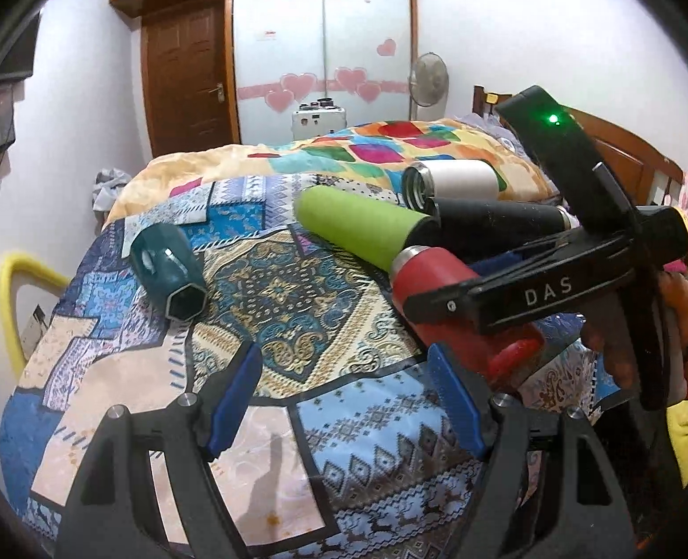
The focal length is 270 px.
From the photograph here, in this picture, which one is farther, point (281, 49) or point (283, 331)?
point (281, 49)

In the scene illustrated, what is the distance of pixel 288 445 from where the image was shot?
13.3cm

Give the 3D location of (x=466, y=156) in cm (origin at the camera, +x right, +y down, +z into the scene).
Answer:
(43.9, -43.9, 83.6)

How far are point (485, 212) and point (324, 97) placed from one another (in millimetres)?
2070

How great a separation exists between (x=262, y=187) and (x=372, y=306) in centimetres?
40.3

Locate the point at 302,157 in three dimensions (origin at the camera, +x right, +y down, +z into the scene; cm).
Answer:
(-10.5, -30.8, 63.6)

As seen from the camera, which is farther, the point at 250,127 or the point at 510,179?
the point at 250,127

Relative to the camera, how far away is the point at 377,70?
1.748 metres

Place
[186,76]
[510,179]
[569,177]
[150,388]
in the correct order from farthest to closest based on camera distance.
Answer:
[186,76]
[510,179]
[150,388]
[569,177]

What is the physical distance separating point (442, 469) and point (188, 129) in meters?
2.881

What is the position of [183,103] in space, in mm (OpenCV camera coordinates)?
(-1513, -1639, 1825)

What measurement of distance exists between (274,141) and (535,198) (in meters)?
1.843

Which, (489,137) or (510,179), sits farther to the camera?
(489,137)

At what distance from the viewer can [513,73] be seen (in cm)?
100.4

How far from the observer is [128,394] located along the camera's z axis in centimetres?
15.0

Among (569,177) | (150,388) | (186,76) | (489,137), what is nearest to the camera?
(569,177)

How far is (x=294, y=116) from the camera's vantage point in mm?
1547

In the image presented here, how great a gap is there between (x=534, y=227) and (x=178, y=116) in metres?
2.837

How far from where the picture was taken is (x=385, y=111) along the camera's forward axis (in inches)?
78.07

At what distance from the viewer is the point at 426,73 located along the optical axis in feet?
4.608

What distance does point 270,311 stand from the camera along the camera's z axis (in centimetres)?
23.2

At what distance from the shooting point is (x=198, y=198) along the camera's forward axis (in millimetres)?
491

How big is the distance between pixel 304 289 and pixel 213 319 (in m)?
0.089
